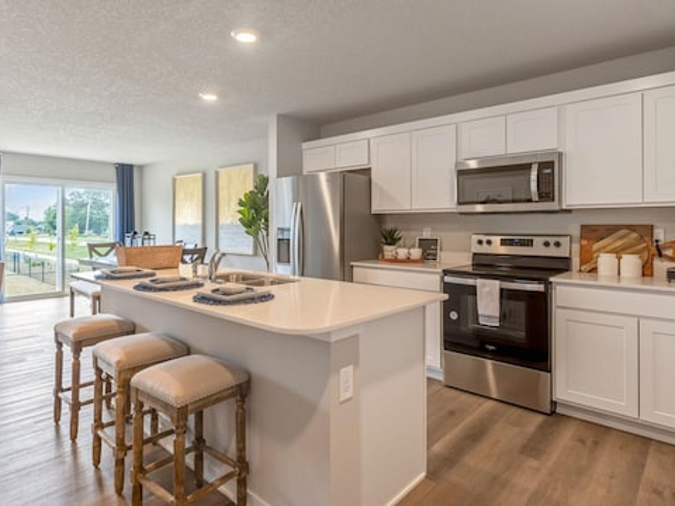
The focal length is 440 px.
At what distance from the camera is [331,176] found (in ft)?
13.6

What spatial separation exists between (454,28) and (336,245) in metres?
2.03

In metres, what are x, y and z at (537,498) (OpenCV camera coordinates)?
(0.93, 1.15, 2.11)

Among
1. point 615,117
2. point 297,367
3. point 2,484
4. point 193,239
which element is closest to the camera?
point 297,367

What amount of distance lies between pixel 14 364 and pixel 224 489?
3.01m

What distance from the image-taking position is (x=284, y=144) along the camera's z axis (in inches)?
192

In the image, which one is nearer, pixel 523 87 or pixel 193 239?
pixel 523 87

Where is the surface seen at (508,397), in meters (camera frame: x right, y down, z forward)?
(1.21, 1.02, 3.21)

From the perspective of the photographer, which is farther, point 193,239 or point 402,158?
point 193,239

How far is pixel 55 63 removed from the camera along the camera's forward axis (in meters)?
3.19

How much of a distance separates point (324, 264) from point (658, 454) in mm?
2741

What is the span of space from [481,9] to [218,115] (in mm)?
3085

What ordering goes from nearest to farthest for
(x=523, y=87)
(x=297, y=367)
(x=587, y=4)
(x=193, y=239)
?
(x=297, y=367), (x=587, y=4), (x=523, y=87), (x=193, y=239)

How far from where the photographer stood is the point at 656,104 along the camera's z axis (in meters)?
2.86

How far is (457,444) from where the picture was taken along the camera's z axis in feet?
8.58

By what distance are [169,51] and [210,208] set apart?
4.16 metres

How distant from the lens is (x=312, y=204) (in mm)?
4279

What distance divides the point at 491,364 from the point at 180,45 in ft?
10.2

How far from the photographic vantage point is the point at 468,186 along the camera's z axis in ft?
12.1

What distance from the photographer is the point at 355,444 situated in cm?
180

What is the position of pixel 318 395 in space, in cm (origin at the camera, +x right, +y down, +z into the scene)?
(-8, 55, 172)

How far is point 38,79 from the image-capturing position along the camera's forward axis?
11.5 feet

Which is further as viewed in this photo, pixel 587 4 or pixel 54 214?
pixel 54 214
